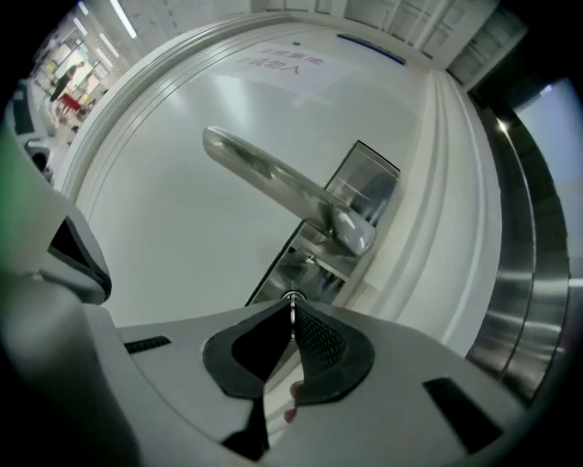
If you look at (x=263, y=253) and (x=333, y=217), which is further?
(x=263, y=253)

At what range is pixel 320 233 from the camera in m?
0.12

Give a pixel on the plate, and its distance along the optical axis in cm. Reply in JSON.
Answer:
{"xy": [364, 187], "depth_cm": 13.6}

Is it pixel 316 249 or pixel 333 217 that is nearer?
pixel 333 217

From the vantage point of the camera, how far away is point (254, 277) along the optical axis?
132 millimetres

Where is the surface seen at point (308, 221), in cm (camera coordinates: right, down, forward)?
(0.9, -0.7, 8.1)

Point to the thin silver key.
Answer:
(292, 310)

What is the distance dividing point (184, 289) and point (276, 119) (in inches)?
9.56

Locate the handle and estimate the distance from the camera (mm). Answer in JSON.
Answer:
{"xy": [272, 178], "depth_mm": 73}

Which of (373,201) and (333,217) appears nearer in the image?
(333,217)

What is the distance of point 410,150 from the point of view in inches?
5.87

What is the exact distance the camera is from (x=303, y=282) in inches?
4.78

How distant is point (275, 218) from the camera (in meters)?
0.14

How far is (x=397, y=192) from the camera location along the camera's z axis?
13.9cm

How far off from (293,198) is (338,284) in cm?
9.0

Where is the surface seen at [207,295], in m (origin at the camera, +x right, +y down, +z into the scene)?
(-0.094, 0.069, 0.129)

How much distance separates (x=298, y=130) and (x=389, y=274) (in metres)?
0.19

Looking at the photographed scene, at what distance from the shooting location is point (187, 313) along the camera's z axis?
0.12 metres

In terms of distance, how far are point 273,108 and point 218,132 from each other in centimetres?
14.0

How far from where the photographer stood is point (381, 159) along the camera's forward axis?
5.60 inches
